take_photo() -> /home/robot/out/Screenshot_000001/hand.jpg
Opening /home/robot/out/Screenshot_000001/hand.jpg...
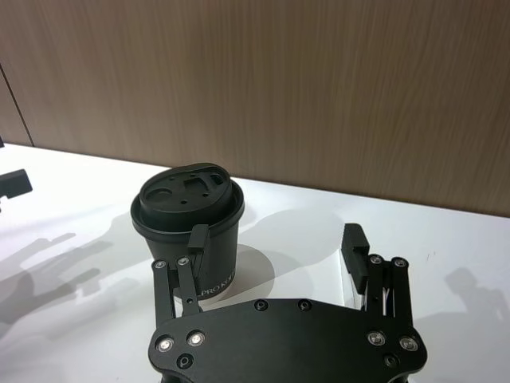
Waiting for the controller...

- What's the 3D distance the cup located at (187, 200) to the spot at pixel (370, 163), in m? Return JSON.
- {"result_m": 0.260}
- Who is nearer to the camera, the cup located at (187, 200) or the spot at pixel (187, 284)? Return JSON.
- {"result": "spot at pixel (187, 284)"}
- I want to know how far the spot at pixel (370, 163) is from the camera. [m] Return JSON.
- {"result_m": 0.397}
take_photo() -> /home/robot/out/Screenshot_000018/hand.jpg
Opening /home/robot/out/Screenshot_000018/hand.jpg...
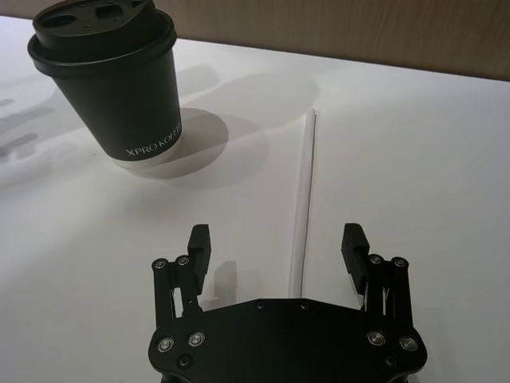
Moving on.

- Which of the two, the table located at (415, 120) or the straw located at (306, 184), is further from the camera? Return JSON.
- {"result": "table"}
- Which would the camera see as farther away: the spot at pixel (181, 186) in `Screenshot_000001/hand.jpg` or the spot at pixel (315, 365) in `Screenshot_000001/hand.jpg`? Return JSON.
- {"result": "spot at pixel (181, 186) in `Screenshot_000001/hand.jpg`"}
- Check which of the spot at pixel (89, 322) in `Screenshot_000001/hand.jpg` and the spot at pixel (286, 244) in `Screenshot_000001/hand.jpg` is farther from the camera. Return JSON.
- {"result": "spot at pixel (286, 244) in `Screenshot_000001/hand.jpg`"}
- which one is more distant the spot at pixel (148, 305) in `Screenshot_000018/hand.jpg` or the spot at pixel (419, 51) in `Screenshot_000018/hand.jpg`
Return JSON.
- {"result": "spot at pixel (419, 51) in `Screenshot_000018/hand.jpg`"}
